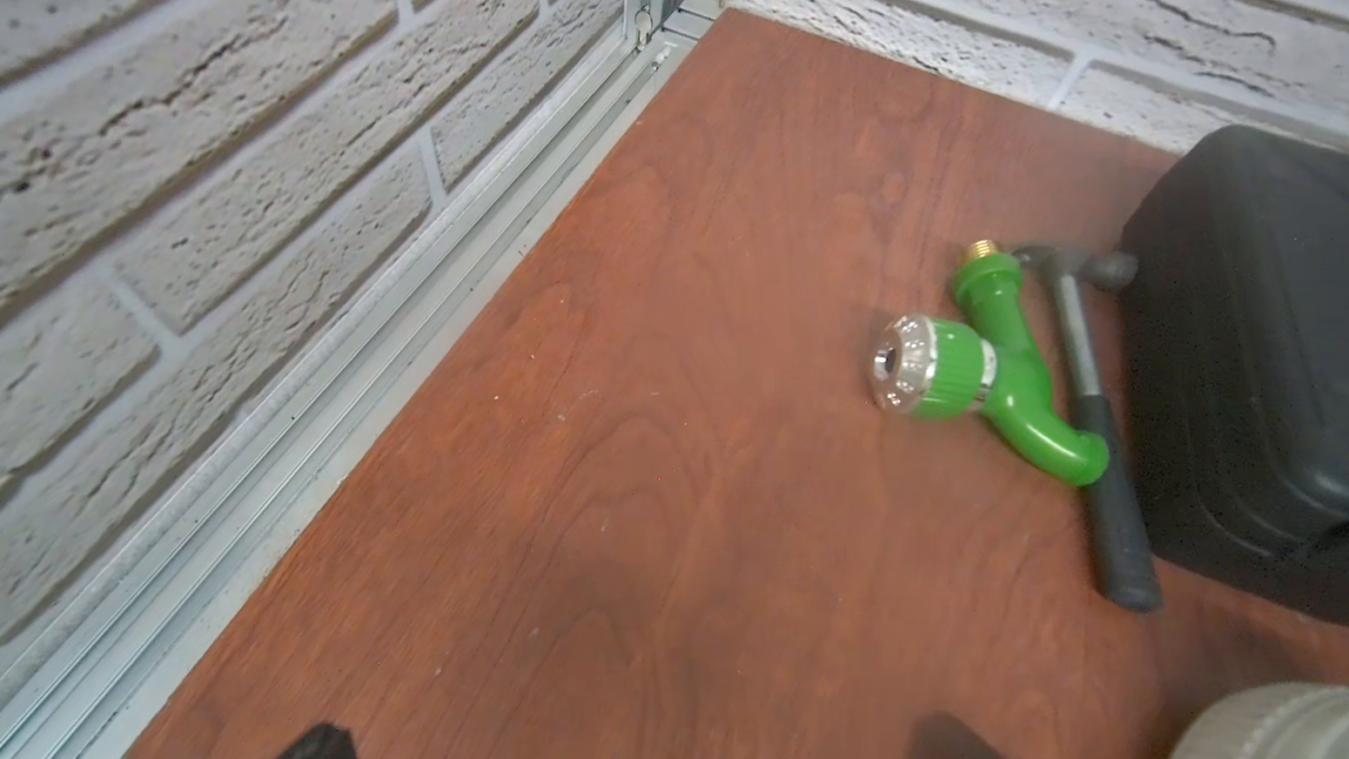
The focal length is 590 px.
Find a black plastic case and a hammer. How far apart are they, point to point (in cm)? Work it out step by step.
Black plastic case: pixel (1304, 305), depth ≈ 20.8 cm
Hammer: pixel (1065, 265), depth ≈ 29.1 cm
Gap across the image ≈ 4.0 cm
Depth gap = 29.1 - 20.8 = 8.3 cm
Total distance = sqrt(gap across the image^2 + depth gap^2) = sqrt(4.0^2 + 8.3^2) = 9.2 cm
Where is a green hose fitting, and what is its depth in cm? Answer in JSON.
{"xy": [943, 366], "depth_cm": 23.1}
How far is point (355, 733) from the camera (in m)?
0.203
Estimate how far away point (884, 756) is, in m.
0.198
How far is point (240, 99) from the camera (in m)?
0.209
